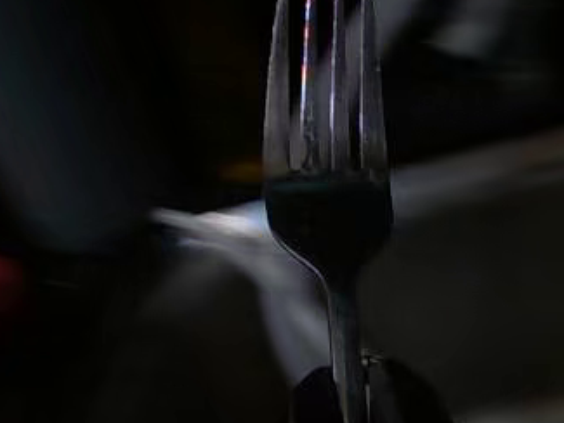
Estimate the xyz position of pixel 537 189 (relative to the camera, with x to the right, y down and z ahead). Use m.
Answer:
(0.149, -0.012, 0.409)

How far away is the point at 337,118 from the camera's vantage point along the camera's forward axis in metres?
0.132

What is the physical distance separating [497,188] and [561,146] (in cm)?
4.5

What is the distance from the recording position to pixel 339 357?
10.0 cm

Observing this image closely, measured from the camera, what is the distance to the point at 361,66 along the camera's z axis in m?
0.139

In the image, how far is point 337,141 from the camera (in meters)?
0.129

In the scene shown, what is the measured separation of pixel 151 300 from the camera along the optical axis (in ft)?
1.390

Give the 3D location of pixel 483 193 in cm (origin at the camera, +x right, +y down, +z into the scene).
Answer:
(11.9, -1.1, 41.5)

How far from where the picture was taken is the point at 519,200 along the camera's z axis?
1.346 feet

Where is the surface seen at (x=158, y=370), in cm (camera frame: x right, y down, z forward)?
(-7.0, 9.0, 39.3)

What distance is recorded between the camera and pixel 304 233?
122mm

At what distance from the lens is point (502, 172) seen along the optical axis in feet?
1.368

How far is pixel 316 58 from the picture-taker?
0.470 feet
